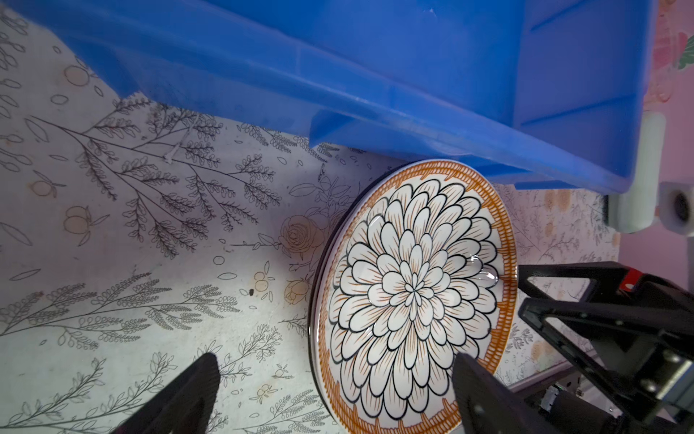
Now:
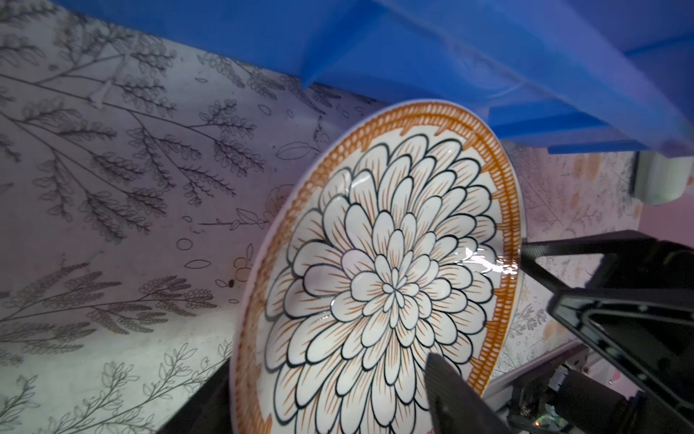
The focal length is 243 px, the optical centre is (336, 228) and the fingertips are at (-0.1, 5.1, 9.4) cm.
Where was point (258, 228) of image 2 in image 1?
[274, 248]
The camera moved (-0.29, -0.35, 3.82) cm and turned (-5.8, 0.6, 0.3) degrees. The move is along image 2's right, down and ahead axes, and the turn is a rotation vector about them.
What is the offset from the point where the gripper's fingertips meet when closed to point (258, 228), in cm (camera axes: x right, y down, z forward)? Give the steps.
Same point in image 1: (274, 248)
Lens distortion: small, but non-square pixels can throw off triangulation
Estimated depth ≈ 13.5 cm
Right of the camera = (x - centre x) × depth / focal length = (258 - 336) × 13.5 / 243 = -4.3 cm
Down from the camera = (y - centre y) × depth / focal length = (228 - 228) × 13.5 / 243 = 0.0 cm
Offset = (right, down, depth) - fingertips = (-4.3, 0.0, 13.5) - (-0.1, 5.1, 9.4) = (-4.2, -5.1, 4.1) cm
Between the fingers? no
